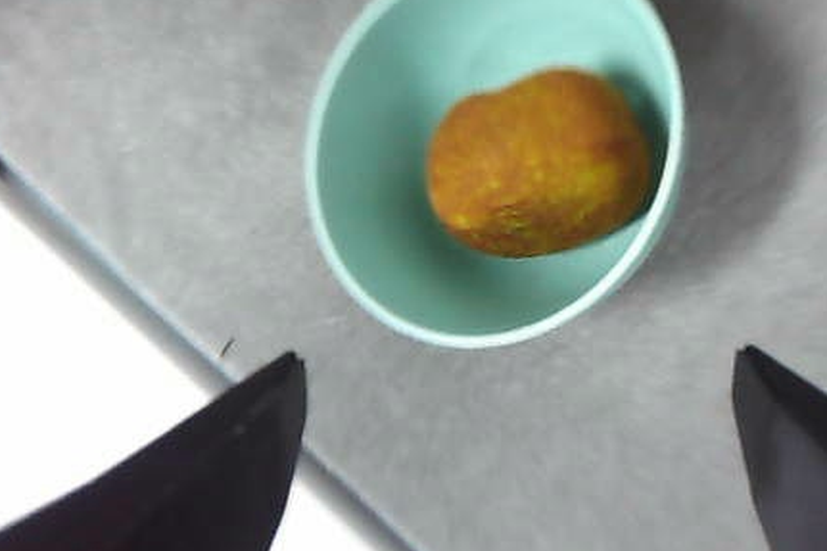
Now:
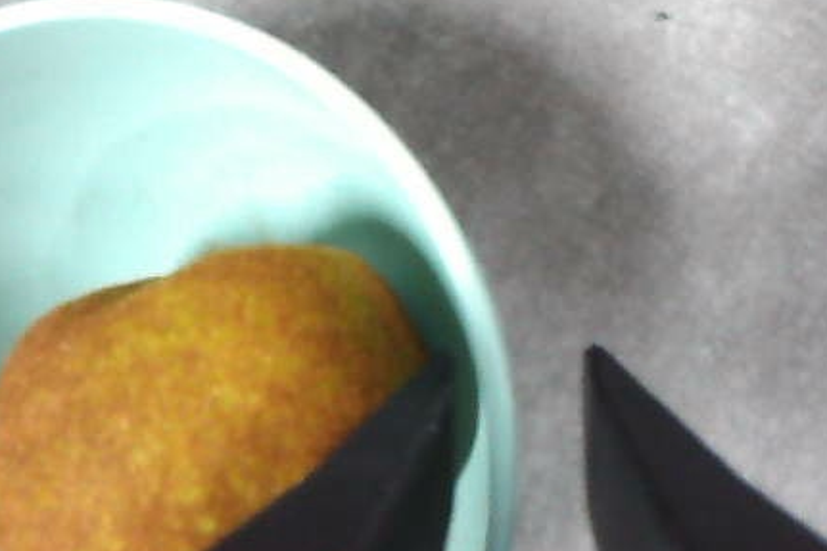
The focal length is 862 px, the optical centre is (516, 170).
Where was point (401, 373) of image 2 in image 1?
[632, 129]
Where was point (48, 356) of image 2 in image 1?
[472, 104]
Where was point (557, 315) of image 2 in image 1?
[719, 133]
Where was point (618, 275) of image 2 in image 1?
[756, 112]
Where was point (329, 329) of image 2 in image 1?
[600, 99]
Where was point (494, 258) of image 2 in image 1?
[686, 103]
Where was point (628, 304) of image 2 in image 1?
[760, 127]
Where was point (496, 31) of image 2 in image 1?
out of view
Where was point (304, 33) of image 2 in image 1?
out of view
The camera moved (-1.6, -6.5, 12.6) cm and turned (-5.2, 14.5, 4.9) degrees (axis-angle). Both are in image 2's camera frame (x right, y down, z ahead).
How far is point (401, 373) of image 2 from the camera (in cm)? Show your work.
In image 1: (632, 129)
Lens distortion: small
With the camera's turn undone = (632, 129) rotated by (5.2, -14.5, -4.9) degrees = (405, 49)
Disparity in y = 49 − 373 = -324 px
Pixels from centre = 49 − 170 = -121 px
Depth = (focal length × move down − pixels from centre × move ahead) / disparity = (862 × (-6.5) − (-121) × 12.6) / (-324) = (-5603 − (-1524.6)) / (-324) = -4078.4 / (-324) = 12.6 cm
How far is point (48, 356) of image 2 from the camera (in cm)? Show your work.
In image 1: (472, 104)
Lens distortion: small
With the camera's turn undone = (472, 104) rotated by (5.2, -14.5, -4.9) degrees = (234, 33)
Disparity in y = 33 − 356 = -323 px
Pixels from centre = 33 − 170 = -137 px
Depth = (focal length × move down − pixels from centre × move ahead) / disparity = (862 × (-6.5) − (-137) × 12.6) / (-323) = (-5603 − (-1726.2)) / (-323) = -3876.8 / (-323) = 12.0 cm
